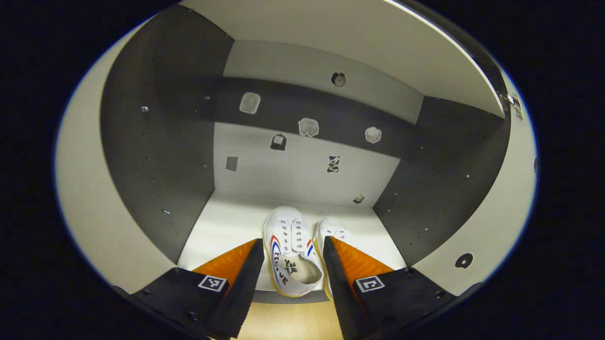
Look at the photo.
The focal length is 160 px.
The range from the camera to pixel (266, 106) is 0.311 m.
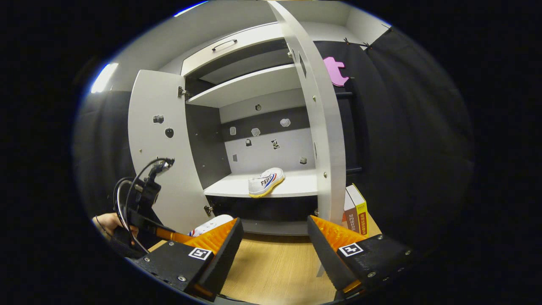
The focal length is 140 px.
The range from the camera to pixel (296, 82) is 0.510 m.
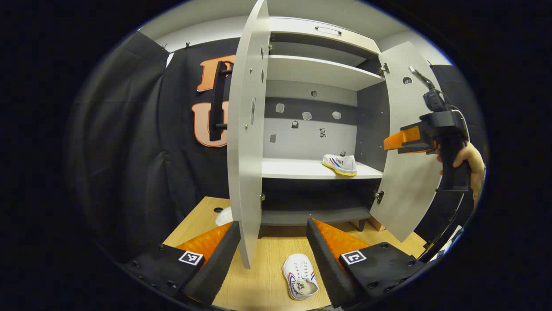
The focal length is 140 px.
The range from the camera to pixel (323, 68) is 0.427 m.
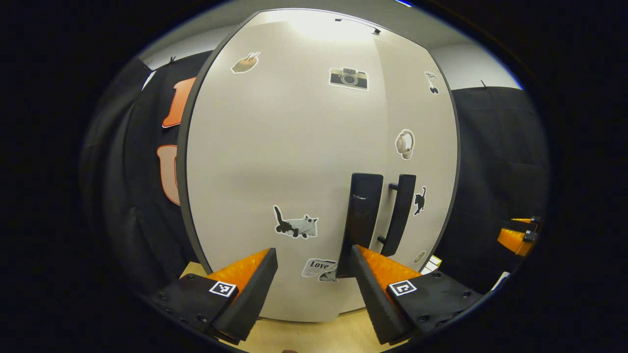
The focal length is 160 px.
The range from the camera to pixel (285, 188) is 0.164 m.
